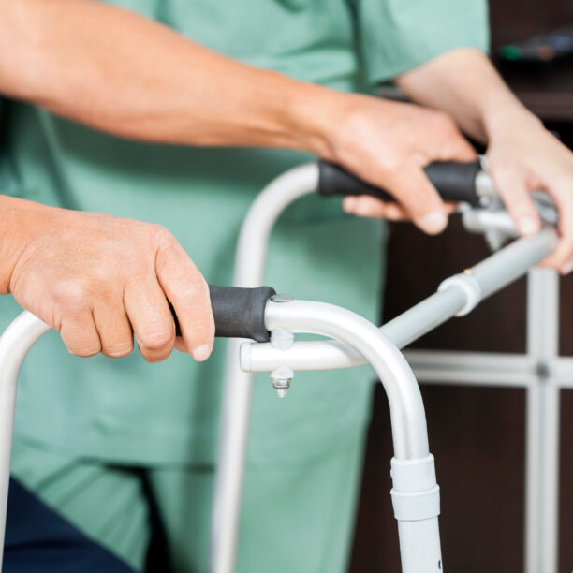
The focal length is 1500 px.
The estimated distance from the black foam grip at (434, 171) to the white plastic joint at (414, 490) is 349 mm.
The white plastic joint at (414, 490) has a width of 35 mm.
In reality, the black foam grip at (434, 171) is 34 mm wide.
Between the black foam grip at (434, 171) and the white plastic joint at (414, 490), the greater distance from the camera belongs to the black foam grip.
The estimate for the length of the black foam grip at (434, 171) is 121 mm.
